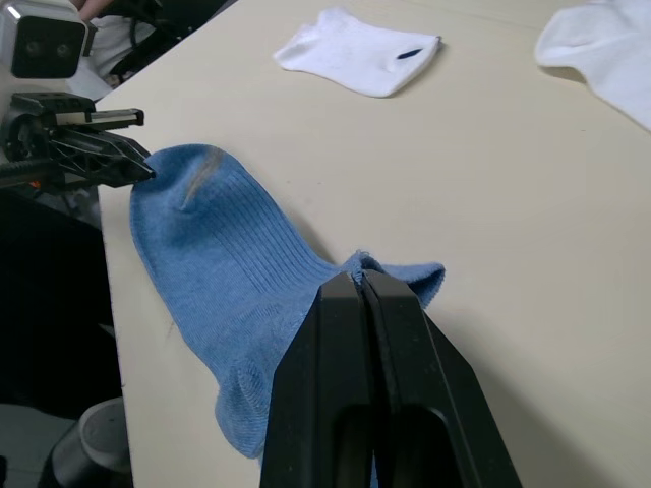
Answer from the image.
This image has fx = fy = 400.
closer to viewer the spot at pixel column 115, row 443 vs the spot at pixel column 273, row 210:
spot at pixel column 273, row 210
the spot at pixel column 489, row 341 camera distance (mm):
175
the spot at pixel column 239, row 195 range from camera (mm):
226
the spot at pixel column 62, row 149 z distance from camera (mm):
241
